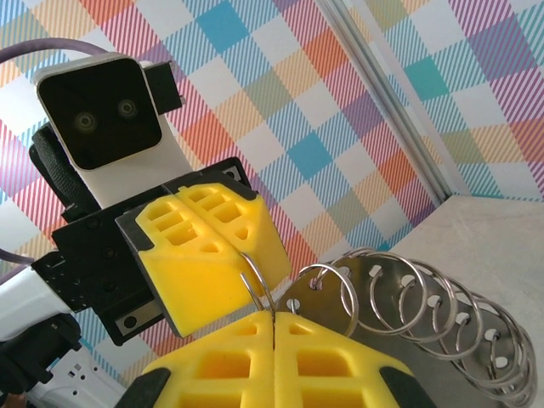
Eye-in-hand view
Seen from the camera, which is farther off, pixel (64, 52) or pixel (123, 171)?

pixel (64, 52)

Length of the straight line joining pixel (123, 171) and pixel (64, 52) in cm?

67.4

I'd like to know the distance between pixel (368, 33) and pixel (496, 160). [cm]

39.6

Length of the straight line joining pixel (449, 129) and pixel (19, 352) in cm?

85.8

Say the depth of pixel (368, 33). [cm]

76.3

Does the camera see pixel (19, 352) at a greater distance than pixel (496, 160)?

no

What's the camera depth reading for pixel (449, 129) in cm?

74.8

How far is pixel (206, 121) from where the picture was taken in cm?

74.3

